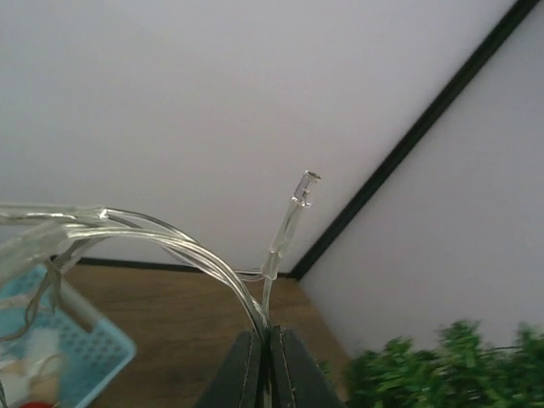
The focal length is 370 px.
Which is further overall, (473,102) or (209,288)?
(473,102)

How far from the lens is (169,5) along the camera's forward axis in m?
0.493

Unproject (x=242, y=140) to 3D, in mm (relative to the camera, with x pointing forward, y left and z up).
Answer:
(699, 55, 117)

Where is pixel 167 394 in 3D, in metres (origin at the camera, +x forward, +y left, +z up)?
(0.539, 0.155, -0.282)

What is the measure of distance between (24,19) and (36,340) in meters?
0.381

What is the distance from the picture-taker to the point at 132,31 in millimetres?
491

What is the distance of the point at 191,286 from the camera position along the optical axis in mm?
767

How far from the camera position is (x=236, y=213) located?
2.690 feet

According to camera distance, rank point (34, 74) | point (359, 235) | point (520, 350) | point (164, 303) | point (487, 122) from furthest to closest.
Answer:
point (359, 235) → point (487, 122) → point (164, 303) → point (34, 74) → point (520, 350)

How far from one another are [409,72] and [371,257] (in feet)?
1.474

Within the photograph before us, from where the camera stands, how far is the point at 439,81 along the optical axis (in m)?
0.875

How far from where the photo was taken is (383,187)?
0.980 meters

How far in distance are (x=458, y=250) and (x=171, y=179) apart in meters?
0.633

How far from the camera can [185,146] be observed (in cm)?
64.4

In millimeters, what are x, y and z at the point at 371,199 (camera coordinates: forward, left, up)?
(997, -263, 11)

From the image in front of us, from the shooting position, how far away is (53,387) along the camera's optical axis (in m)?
0.436

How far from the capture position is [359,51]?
27.69 inches

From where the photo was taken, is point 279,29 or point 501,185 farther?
point 501,185

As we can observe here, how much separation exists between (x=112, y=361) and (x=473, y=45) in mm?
947

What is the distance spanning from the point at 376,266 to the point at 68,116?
756 millimetres

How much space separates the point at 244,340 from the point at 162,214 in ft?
2.183

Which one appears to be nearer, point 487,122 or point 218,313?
point 218,313

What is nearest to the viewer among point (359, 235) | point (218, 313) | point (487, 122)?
point (218, 313)
